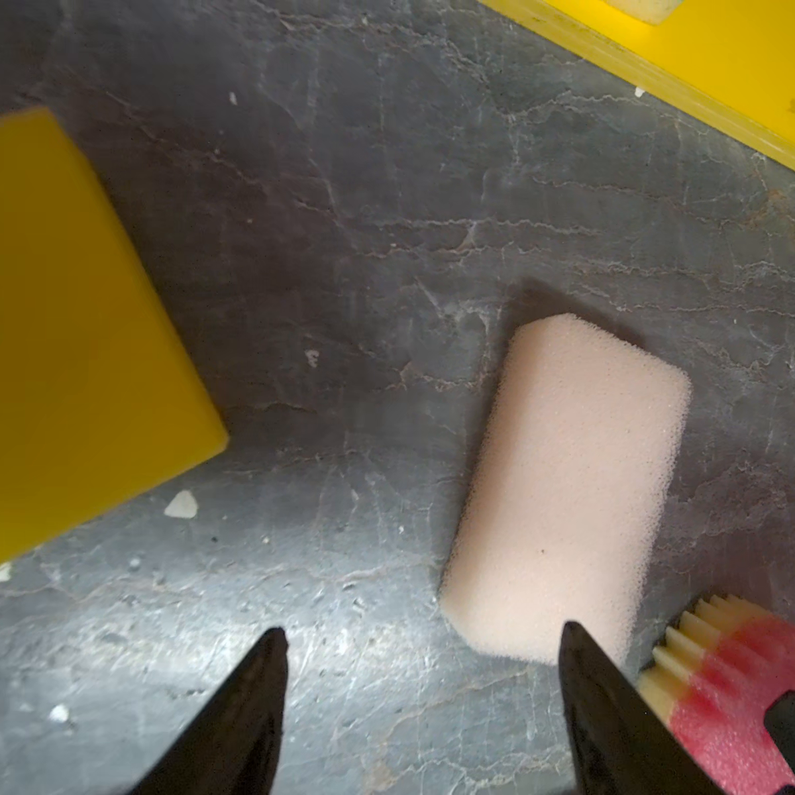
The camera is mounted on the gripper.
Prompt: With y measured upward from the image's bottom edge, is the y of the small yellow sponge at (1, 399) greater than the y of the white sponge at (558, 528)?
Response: yes

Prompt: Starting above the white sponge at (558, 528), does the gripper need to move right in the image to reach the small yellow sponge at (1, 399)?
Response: no

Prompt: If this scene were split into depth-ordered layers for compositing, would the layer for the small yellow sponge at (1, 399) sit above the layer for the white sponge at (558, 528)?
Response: yes

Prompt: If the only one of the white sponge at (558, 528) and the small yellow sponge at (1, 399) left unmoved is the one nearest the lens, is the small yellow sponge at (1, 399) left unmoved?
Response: yes

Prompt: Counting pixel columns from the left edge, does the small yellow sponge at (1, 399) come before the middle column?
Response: yes

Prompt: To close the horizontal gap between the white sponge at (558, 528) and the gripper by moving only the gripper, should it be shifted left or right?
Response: right

